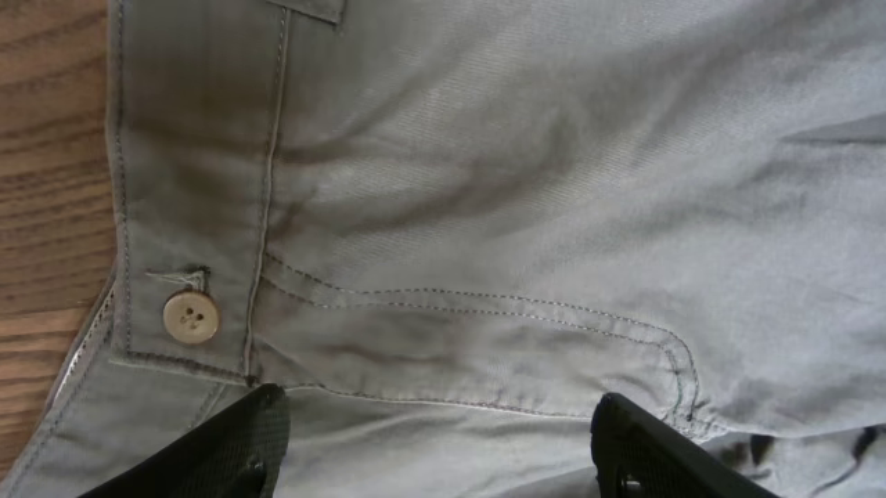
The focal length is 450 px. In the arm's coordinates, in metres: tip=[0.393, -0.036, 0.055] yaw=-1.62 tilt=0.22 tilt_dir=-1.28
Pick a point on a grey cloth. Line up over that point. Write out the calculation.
Grey cloth: at (521, 205)
Going straight down, the gripper lands at: (403, 279)
Gap right in the picture ≈ 0.041 m
Gap up in the picture ≈ 0.024 m
Picture right, in the arm's axes = (cos(yaw), sin(yaw)) = (cos(-1.62), sin(-1.62)) = (-0.049, -0.999)
Picture up, in the arm's axes = (-sin(yaw), cos(yaw)) = (0.999, -0.049)
Move = gap right · picture right + gap up · picture up = 0.041 · (-0.049, -0.999) + 0.024 · (0.999, -0.049) = (0.022, -0.042) m
New position = tip + move = (0.393, -0.036) + (0.022, -0.042) = (0.415, -0.078) m
Length of the move = √(0.022² + (-0.042)²) = 0.047 m
Lined up to begin with (within 0.02 m)? 0.047 ≥ 0.02, so no
